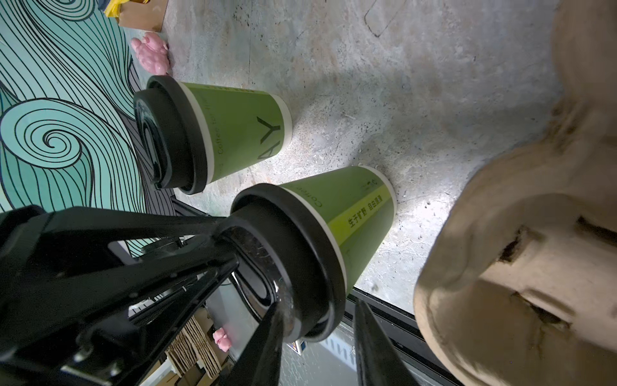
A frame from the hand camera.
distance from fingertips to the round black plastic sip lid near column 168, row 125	14.7 centimeters
